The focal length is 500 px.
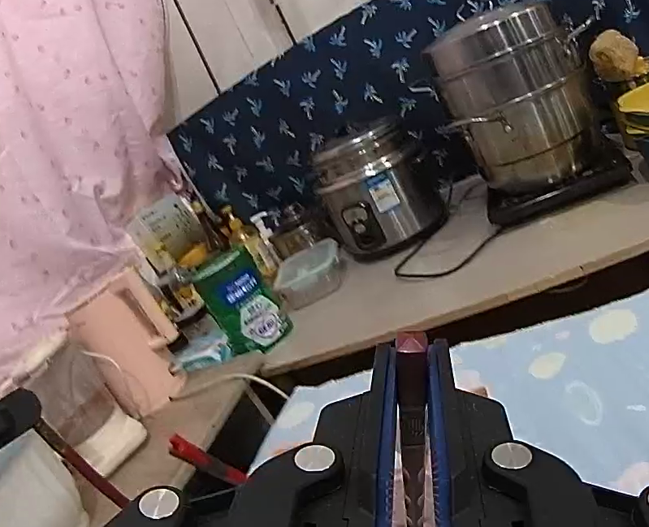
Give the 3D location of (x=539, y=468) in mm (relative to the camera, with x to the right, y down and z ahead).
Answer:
(32, 32, 68)

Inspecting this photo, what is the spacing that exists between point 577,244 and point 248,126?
96.1cm

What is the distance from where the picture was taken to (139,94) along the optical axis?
130.7cm

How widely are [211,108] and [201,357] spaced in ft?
2.397

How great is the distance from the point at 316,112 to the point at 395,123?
0.320m

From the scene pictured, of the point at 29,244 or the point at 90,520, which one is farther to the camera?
the point at 29,244

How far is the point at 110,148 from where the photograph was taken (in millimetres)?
1227

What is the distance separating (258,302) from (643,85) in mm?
823

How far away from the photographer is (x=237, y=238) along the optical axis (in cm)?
129.0

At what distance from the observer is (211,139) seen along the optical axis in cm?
141.3

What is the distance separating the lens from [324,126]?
1292mm

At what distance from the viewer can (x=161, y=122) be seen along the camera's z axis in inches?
55.99

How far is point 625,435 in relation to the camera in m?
0.383

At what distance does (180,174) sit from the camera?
4.884ft

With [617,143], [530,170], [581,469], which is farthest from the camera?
[617,143]

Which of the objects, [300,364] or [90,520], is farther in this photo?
[300,364]

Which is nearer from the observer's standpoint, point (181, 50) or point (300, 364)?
point (300, 364)

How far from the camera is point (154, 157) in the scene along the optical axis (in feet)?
4.497

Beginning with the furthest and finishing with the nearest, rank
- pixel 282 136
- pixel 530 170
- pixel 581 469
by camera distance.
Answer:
pixel 282 136
pixel 530 170
pixel 581 469

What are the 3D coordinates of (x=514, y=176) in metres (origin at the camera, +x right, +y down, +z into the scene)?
(0.339, -0.156, 0.851)

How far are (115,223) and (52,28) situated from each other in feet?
1.808

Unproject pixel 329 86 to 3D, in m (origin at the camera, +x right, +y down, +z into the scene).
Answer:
(0.003, -0.448, 1.231)

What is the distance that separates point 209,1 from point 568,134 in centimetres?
110.2
